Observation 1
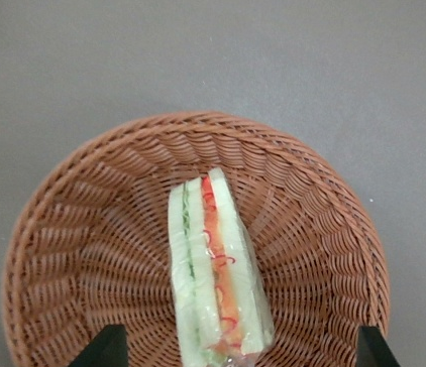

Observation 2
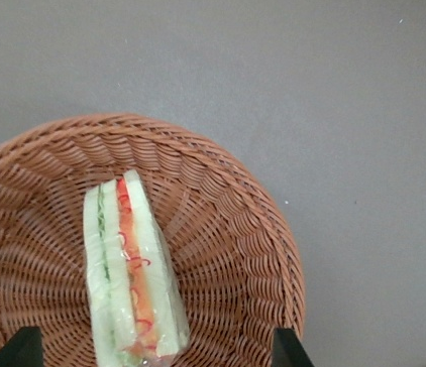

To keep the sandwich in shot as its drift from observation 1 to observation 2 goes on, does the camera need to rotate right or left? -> Left
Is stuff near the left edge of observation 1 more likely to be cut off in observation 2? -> Yes
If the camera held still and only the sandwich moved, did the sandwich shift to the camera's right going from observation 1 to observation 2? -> No
